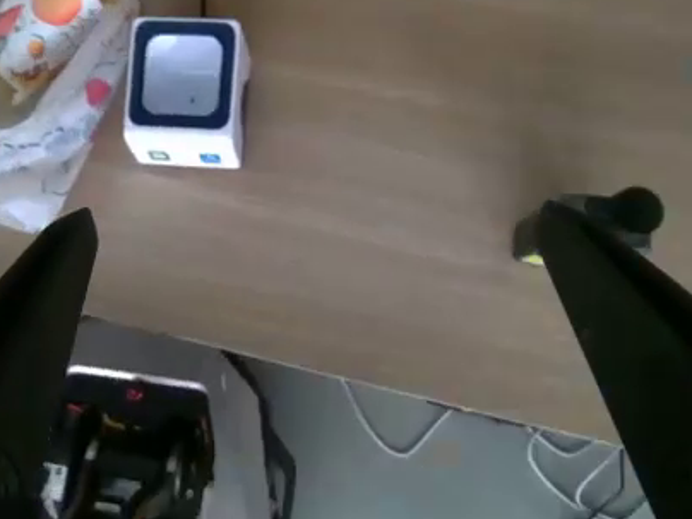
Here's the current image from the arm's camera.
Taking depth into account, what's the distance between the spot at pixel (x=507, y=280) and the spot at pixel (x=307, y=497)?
~85.9 centimetres
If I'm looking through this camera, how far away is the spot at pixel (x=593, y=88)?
~53.0 centimetres
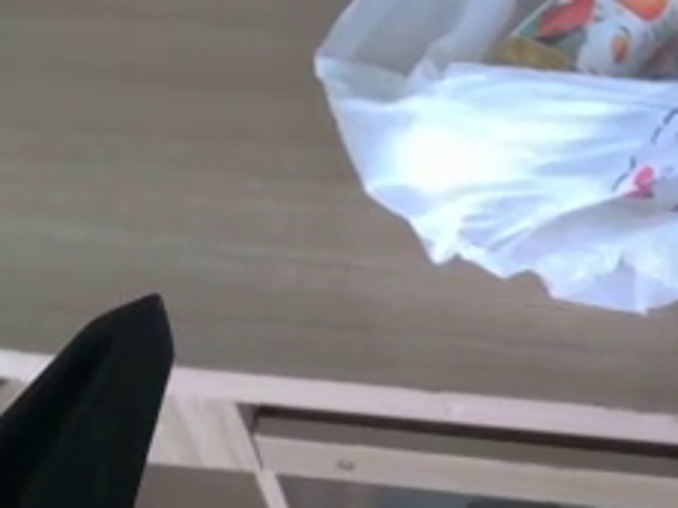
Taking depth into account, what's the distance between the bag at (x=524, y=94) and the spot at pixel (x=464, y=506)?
~84.7 centimetres
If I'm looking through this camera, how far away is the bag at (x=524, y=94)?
~43.7 centimetres
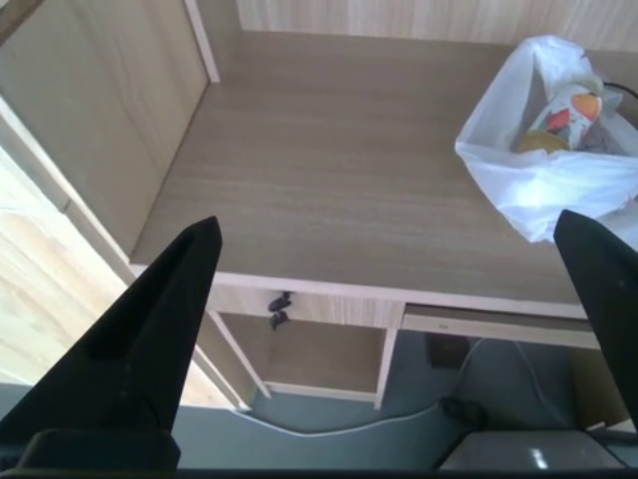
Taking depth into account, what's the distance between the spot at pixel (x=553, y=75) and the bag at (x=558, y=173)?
~27.3 centimetres
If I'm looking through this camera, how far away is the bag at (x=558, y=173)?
~39.3 centimetres
